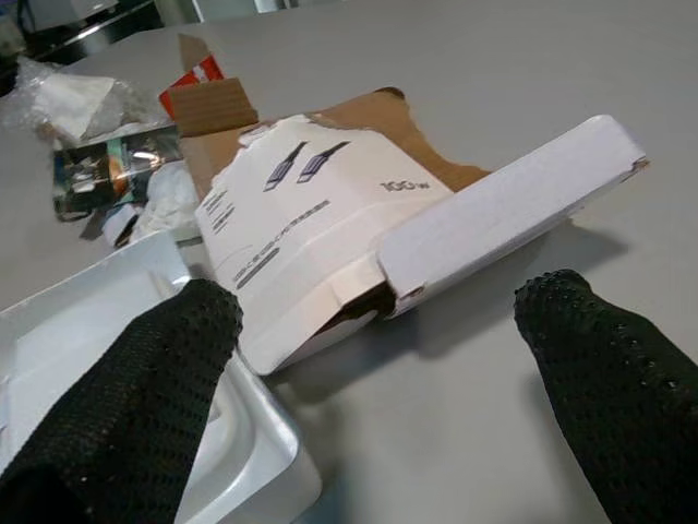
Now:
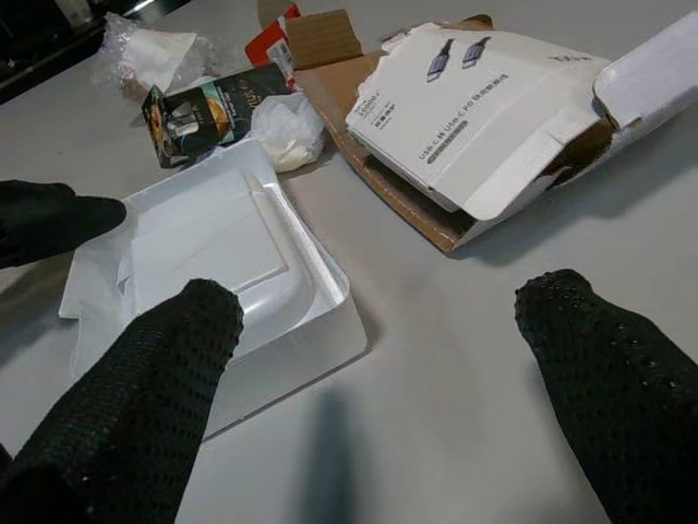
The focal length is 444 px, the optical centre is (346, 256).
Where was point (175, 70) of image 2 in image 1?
[91, 115]
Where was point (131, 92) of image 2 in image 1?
[45, 135]
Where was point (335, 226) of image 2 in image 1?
hidden
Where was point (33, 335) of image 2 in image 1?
out of view
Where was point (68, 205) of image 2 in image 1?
out of view
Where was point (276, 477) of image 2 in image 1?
out of view
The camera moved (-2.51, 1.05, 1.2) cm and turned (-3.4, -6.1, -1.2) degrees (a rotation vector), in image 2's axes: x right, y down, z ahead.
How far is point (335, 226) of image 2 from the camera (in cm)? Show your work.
Same point in image 1: hidden, so can't triangulate
Depth ≈ 22.0 cm
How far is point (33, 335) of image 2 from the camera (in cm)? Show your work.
Same point in image 1: out of view, so can't triangulate
Depth ≈ 23.5 cm
